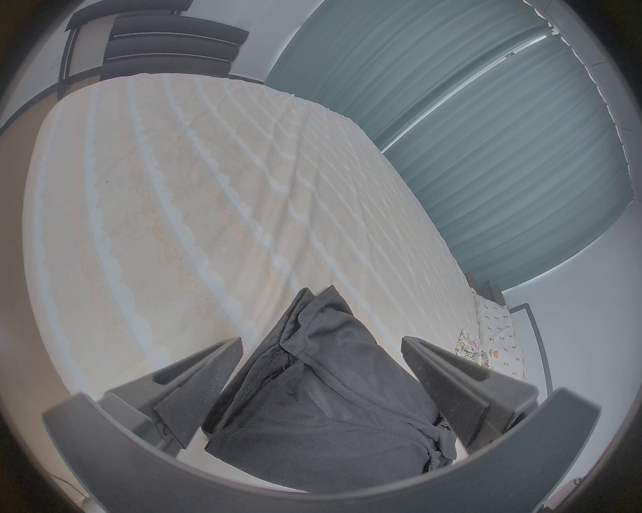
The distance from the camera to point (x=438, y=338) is 0.40 metres.
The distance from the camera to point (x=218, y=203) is 0.18 metres.
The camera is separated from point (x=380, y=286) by 0.32 metres.
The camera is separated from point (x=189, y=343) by 0.11 metres.
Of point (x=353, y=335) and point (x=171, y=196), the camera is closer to point (x=171, y=196).
